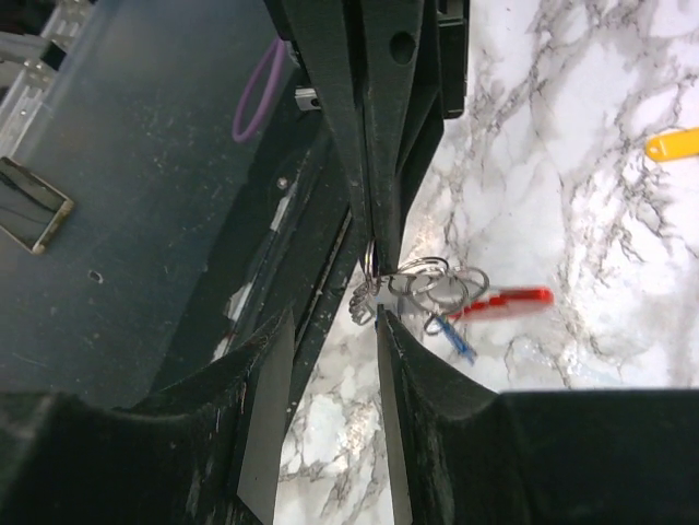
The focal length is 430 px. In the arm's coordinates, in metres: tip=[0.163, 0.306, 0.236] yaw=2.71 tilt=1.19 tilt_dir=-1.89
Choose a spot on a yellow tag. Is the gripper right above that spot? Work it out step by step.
Yellow tag: at (678, 144)
Spot straight below the gripper: (418, 365)
Gap right in the image ≈ 0.218 m
Gap up in the image ≈ 0.163 m
Image right, in the arm's axes = (cos(yaw), sin(yaw)) = (cos(2.71), sin(2.71)) = (-0.908, 0.418)
Image up, in the arm's axes = (-sin(yaw), cos(yaw)) = (-0.418, -0.908)
Move = gap right × image right + gap up × image up = 0.218 × (-0.908, 0.418) + 0.163 × (-0.418, -0.908) = (-0.266, -0.057) m
Goal = tip + move = (0.163, 0.306) + (-0.266, -0.057) = (-0.103, 0.249) m
Length of the move = √((-0.266)² + (-0.057)²) = 0.272 m
Lined up (within 0.02 m)? 0.272 ≥ 0.02, so no
